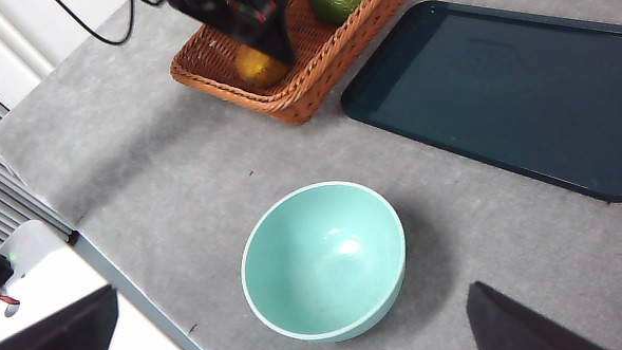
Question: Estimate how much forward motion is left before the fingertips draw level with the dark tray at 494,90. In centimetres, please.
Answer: The dark tray at 494,90: 31.2 cm.

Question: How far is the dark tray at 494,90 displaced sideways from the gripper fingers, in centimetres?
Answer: Close to 17.5 cm right.

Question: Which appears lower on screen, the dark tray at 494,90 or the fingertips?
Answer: The fingertips are lower in the picture.

